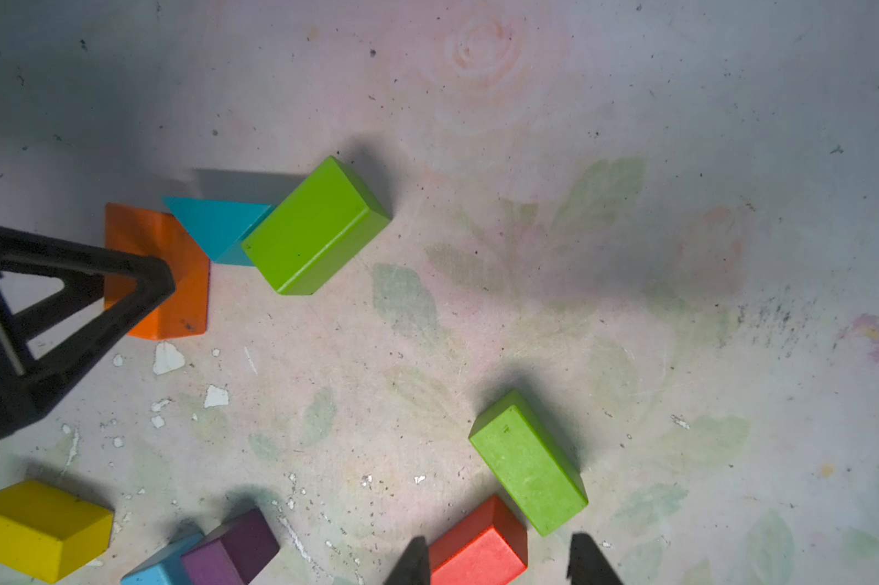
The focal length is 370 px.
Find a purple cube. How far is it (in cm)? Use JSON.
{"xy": [224, 562], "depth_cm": 20.1}
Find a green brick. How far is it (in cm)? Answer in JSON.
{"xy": [522, 454], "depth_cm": 18.2}
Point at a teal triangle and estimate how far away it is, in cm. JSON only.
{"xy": [217, 222], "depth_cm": 17.9}
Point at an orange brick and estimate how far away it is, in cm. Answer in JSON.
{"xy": [143, 232], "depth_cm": 18.5}
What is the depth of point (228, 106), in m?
0.201
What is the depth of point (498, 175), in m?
0.196
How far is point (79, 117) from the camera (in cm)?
20.8
